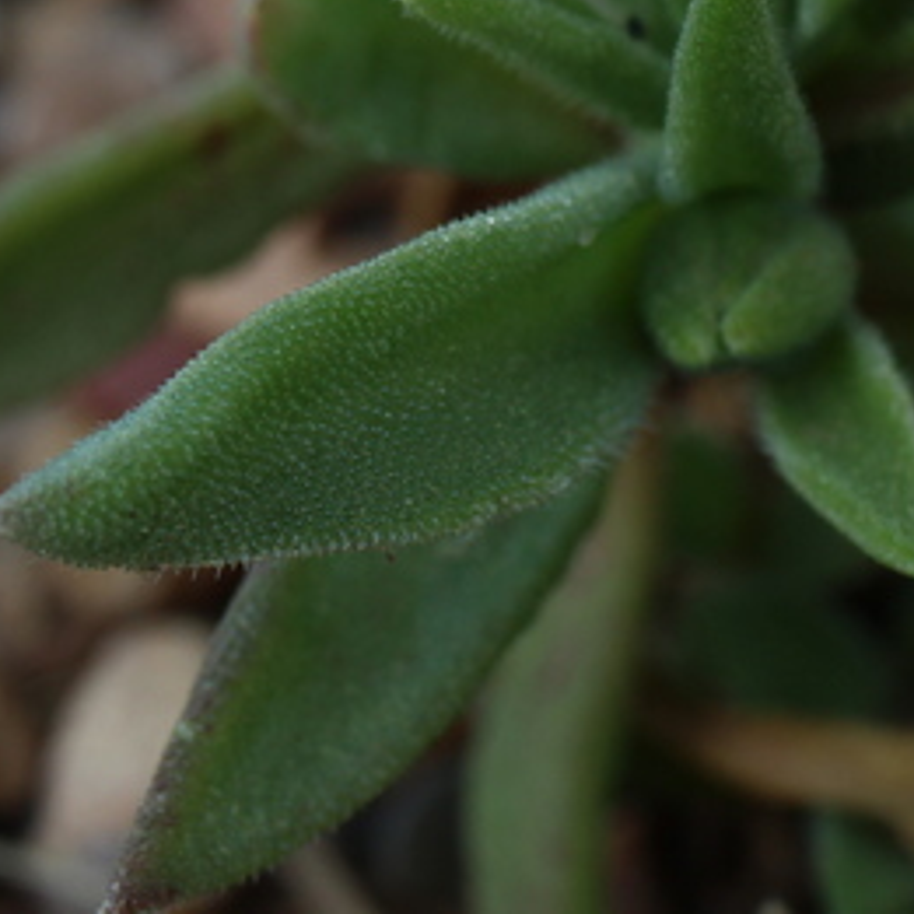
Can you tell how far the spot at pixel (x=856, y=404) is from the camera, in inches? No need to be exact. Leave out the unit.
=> 6
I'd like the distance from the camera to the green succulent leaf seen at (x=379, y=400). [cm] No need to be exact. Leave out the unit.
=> 14
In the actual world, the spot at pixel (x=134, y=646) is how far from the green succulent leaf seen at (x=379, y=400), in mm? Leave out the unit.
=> 56
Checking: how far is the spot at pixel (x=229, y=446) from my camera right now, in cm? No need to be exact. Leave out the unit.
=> 14
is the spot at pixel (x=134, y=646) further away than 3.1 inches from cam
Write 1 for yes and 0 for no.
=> 1
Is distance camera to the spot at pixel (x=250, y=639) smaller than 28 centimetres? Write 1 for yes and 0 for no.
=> 1
